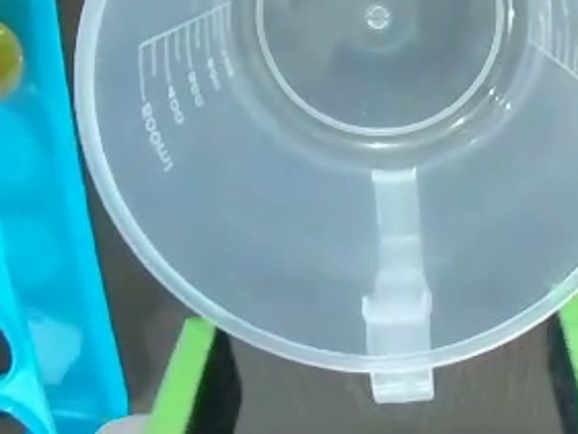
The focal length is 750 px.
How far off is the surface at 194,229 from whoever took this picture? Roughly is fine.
136 millimeters

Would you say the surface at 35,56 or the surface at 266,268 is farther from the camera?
The surface at 35,56

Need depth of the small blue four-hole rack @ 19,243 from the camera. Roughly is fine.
210 millimeters

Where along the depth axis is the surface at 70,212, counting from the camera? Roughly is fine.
240 millimeters

